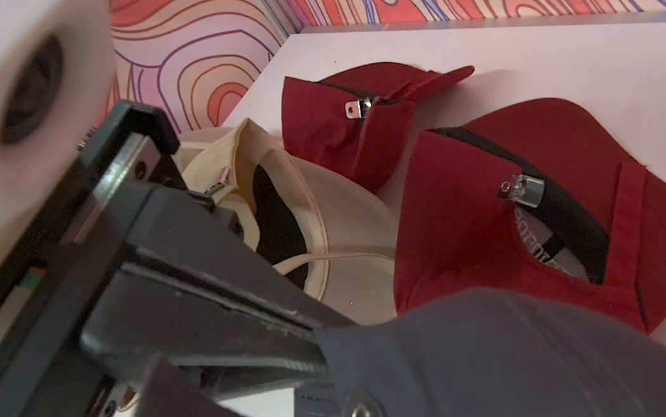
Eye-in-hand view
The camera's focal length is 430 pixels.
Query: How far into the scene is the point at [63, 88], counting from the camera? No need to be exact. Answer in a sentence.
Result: The depth of the point at [63, 88] is 3 inches.
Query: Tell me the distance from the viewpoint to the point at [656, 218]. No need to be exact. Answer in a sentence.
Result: Looking through the camera, the point at [656, 218] is about 11 inches away.
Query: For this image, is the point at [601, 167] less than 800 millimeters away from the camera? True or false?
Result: True
